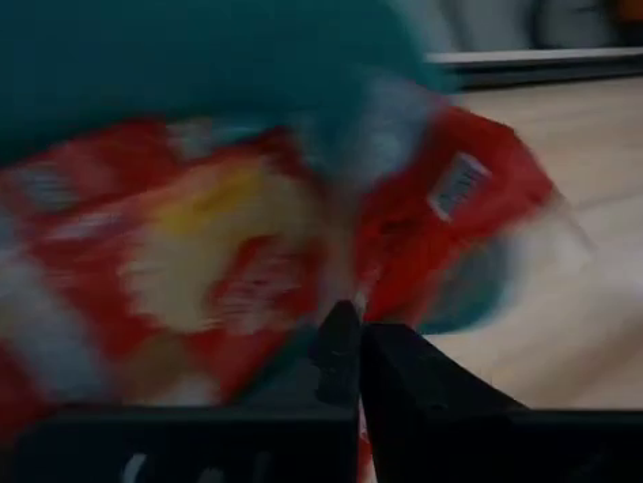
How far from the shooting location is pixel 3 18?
146 mm

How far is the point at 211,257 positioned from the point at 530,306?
275 mm

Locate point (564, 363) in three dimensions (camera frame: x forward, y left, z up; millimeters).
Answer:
(364, -203, -102)

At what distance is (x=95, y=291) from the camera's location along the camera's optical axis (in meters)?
0.195

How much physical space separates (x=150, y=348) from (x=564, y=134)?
43.6 cm

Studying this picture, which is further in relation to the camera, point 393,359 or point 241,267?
point 241,267

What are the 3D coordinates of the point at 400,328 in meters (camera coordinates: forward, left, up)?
(0.086, -0.015, -0.017)

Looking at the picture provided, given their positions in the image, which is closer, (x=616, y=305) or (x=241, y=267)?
(x=241, y=267)

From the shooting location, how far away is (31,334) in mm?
182

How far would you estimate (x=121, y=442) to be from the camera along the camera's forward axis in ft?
0.112

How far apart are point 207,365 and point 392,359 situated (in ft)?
0.500

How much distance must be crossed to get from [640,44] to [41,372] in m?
0.692

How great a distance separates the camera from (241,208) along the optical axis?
230mm

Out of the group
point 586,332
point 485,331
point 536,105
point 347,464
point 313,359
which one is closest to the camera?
point 347,464

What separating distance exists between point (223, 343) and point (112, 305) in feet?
0.175

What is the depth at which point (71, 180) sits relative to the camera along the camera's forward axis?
0.201 m

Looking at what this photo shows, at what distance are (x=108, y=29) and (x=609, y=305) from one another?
448 millimetres

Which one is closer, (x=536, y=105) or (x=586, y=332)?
(x=586, y=332)

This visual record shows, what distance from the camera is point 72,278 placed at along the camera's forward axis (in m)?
0.193

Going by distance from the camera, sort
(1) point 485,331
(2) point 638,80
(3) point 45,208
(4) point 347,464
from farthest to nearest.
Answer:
(2) point 638,80, (1) point 485,331, (3) point 45,208, (4) point 347,464

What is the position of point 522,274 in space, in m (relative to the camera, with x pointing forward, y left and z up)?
(0.370, -0.169, -0.028)

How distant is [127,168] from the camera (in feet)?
0.693

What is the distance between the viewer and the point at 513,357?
0.343m
